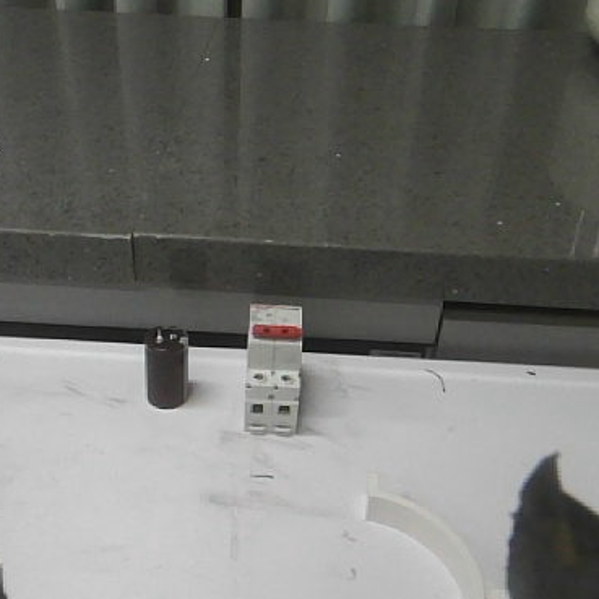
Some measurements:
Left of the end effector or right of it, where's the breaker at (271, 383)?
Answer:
Right
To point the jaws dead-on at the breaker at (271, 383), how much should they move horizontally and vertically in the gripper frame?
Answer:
Right by 2.0 centimetres, then down by 14.0 centimetres
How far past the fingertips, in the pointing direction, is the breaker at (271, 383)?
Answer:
37.1 centimetres
